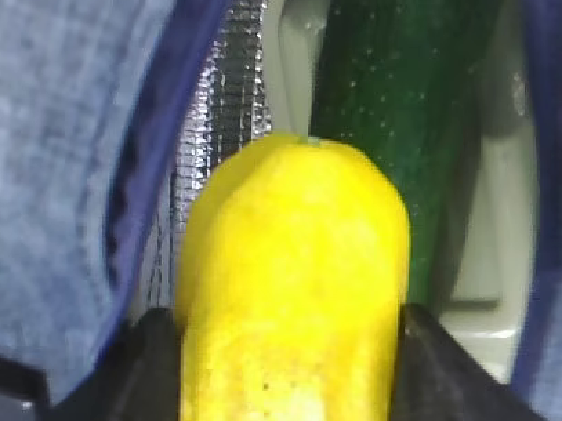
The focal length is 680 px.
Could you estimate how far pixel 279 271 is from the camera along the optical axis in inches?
4.09

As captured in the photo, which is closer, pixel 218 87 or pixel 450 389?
pixel 450 389

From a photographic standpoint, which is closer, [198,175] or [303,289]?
[303,289]

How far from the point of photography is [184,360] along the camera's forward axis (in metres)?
0.111

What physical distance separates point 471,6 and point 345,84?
30 millimetres

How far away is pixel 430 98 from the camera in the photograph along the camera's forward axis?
14.3 centimetres

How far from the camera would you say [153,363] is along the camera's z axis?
0.097 meters

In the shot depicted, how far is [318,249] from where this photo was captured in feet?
0.341

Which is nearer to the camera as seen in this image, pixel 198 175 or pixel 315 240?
pixel 315 240

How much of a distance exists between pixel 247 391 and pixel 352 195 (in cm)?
3.5

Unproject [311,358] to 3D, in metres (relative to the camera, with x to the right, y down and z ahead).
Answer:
(0.005, 0.023, 0.106)

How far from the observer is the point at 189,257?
11.1 centimetres

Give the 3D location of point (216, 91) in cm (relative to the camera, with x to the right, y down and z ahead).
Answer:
(-3.5, -6.3, 36.1)

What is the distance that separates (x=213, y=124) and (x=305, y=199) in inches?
10.55

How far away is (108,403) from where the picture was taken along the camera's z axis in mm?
86

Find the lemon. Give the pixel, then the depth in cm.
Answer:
(294,314), 10.5 cm

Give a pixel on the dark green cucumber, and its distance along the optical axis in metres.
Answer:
(412, 58), 0.141 metres

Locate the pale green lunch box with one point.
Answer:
[493, 222]

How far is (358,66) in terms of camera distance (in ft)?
0.471
